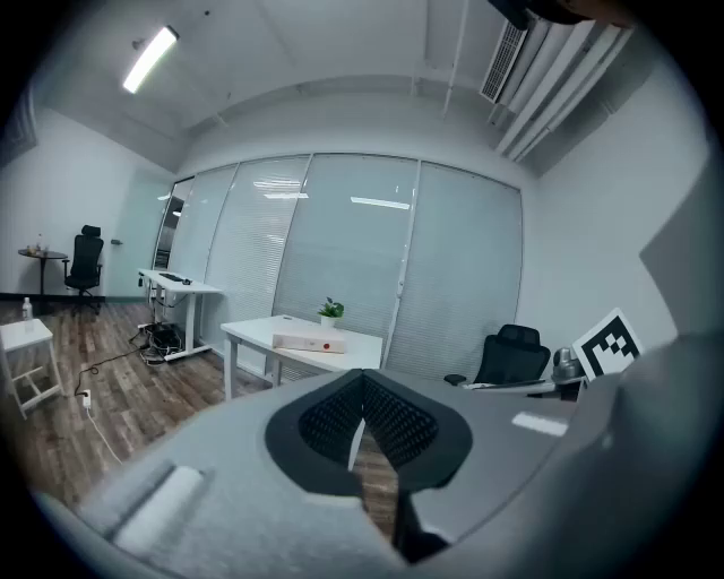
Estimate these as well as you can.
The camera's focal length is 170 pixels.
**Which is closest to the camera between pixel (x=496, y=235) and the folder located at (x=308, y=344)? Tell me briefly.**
The folder located at (x=308, y=344), it seems.

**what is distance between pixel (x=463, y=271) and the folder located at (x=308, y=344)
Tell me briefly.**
About 1.30 meters, straight-line.

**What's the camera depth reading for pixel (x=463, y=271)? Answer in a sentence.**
The camera is 1.31 meters from pixel (x=463, y=271).

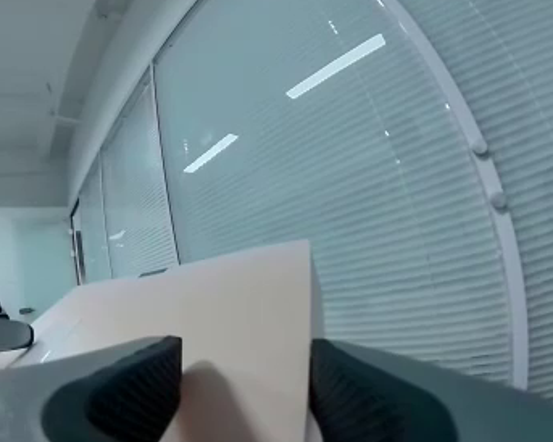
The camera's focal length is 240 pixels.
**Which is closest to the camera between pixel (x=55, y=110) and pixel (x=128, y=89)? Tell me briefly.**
Pixel (x=128, y=89), it seems.

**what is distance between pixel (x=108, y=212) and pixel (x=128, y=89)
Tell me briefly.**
About 0.96 meters, straight-line.

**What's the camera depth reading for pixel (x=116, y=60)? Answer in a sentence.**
The camera is 1.62 meters from pixel (x=116, y=60).

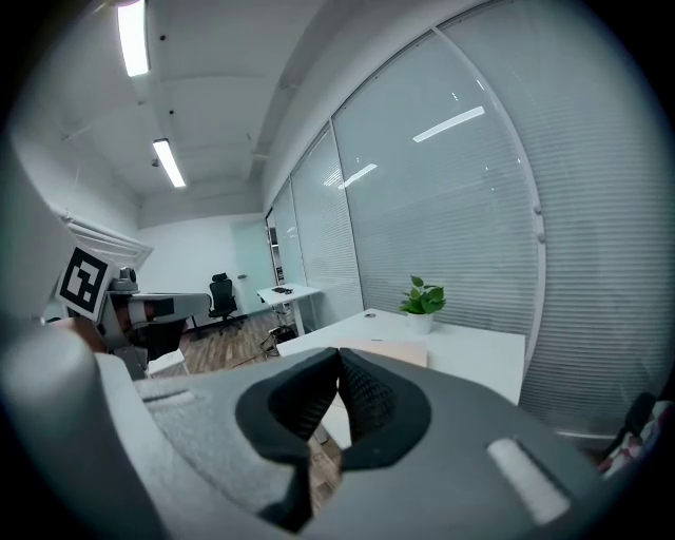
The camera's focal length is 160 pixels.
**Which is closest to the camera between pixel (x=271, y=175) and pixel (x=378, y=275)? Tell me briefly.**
Pixel (x=378, y=275), it seems.

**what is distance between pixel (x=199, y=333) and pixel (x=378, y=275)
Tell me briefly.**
About 3.88 meters, straight-line.

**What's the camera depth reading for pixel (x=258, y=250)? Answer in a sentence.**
The camera is 3.68 meters from pixel (x=258, y=250).

